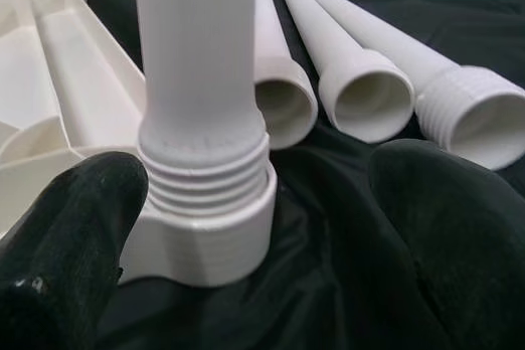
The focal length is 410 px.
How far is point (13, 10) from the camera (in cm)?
42.0
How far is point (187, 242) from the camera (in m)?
0.149
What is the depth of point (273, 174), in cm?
16.7
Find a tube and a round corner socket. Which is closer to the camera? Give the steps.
Tube: pixel (450, 108), depth: about 21.8 cm
Round corner socket: pixel (378, 110), depth: about 26.5 cm
Compare the depths: 21.8 < 26.5
Closer to the camera: tube
